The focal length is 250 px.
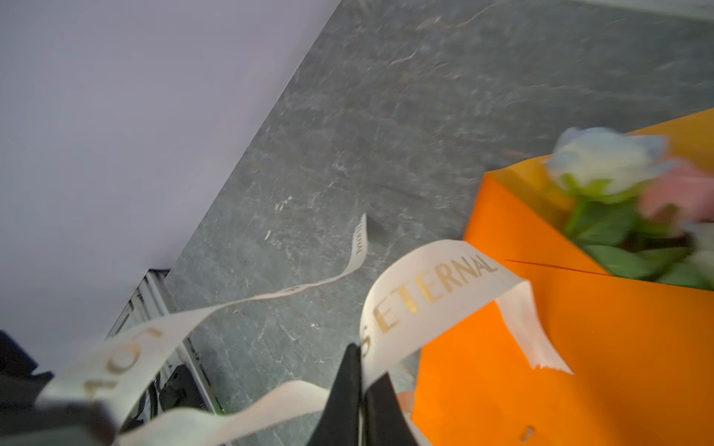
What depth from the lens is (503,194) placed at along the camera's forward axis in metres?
0.255

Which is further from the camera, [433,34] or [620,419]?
[433,34]

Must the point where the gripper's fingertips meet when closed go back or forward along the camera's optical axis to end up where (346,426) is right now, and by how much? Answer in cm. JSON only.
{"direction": "back", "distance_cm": 3.6}

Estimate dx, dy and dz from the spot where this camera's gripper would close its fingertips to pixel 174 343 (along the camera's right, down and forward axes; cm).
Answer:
(-7.2, -0.3, 0.4)

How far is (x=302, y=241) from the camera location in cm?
38.8

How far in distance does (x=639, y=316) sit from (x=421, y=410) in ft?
0.636

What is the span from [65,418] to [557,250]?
0.305 metres

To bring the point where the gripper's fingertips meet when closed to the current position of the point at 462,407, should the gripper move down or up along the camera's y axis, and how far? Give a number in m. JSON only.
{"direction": "down", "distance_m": 0.117}

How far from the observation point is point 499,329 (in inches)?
9.22

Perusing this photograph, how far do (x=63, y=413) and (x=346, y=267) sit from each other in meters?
0.277

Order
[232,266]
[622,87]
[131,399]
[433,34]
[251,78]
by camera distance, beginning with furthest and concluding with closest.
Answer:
[251,78] > [232,266] > [433,34] > [622,87] > [131,399]

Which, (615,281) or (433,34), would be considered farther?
(433,34)

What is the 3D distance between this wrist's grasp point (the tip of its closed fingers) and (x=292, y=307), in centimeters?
30.3

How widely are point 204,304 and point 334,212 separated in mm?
292

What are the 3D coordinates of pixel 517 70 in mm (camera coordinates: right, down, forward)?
(196, -169, 313)

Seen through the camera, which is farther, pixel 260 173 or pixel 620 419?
pixel 260 173

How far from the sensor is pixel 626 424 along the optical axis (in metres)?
0.186

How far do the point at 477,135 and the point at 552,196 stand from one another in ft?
0.353

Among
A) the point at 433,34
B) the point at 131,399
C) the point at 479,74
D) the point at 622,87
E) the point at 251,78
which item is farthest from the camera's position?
the point at 251,78

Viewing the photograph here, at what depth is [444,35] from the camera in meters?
0.368

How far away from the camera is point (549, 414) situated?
0.677 ft

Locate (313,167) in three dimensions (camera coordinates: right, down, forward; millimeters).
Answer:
(-78, -74, 414)

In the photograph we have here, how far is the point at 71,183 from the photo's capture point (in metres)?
0.385

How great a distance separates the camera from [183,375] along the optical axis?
16.43 inches

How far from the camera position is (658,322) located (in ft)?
0.607

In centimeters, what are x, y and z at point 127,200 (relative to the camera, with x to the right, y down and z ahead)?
(-41.5, -2.4, 44.5)

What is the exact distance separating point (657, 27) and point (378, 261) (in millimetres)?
383
